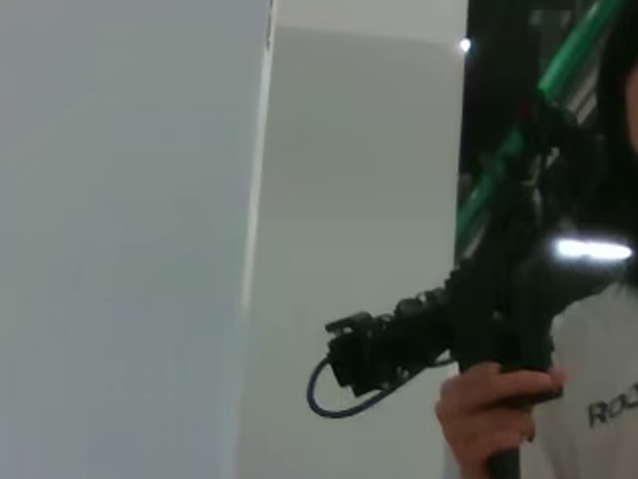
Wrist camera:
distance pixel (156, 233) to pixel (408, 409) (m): 1.200
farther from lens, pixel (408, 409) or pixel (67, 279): pixel (408, 409)
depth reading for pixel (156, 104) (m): 0.867
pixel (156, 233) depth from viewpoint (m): 0.833
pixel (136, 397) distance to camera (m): 0.793
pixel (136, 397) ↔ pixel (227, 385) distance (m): 0.060
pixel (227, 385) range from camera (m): 0.803
